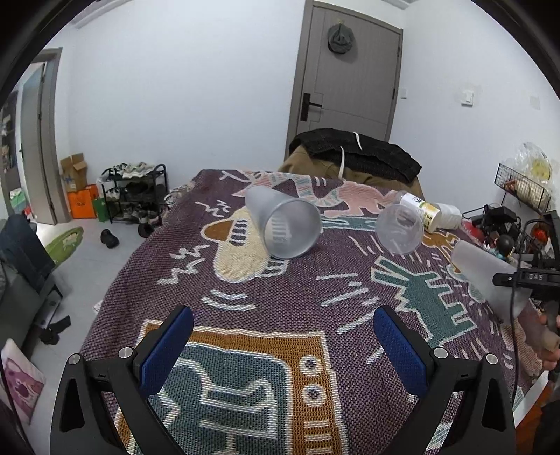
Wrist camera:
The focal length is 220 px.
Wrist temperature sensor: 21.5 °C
> The patterned purple cloth at (298, 294) is how far from the camera?
The scene depth at the patterned purple cloth at (298, 294) is 0.24 meters.
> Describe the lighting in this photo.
Bright and fairly even
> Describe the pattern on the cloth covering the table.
Green, tan and pale pink shapes on dark purple
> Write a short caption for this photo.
Translucent cups lie on a cloth-covered table in a room with a grey door.
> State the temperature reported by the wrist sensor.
The wrist sensor reports a temperature of 21.5 °C.
> Camera-wise, the surface at (132, 241) or the surface at (174, 177), which is closer?
Between the surface at (132, 241) and the surface at (174, 177), the one closer to the camera is the surface at (132, 241).
> please estimate depth for the surface at (181, 118)
In this image, the depth of the surface at (181, 118) is roughly 1.37 meters.
